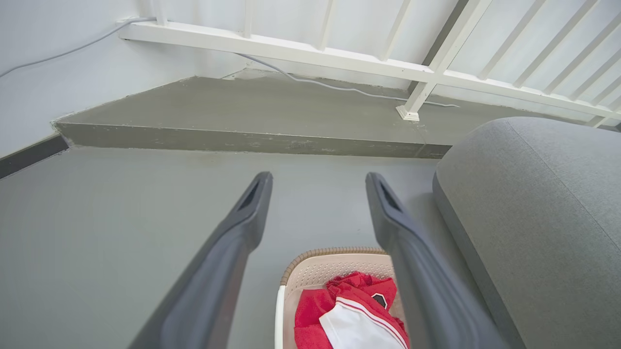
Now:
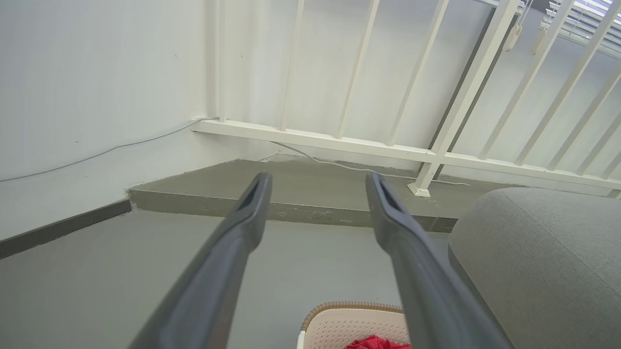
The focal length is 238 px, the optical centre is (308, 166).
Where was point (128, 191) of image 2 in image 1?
[55, 125]
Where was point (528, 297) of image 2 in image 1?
[515, 236]
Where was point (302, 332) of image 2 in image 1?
[281, 287]
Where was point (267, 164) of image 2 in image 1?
[234, 82]
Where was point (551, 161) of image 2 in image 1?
[549, 84]
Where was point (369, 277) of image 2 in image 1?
[351, 209]
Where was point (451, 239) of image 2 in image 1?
[439, 169]
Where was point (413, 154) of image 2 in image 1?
[408, 71]
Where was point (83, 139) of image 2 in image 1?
out of view
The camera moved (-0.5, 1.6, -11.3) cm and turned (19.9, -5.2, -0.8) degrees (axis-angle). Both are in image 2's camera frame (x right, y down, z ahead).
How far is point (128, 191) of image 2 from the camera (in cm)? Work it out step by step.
Match in image 1: (55, 125)
Lens distortion: too large to triangulate
Depth ≈ 67.7 cm
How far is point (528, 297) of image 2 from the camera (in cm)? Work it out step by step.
Match in image 1: (515, 236)
Lens distortion: too large to triangulate
Depth ≈ 44.5 cm
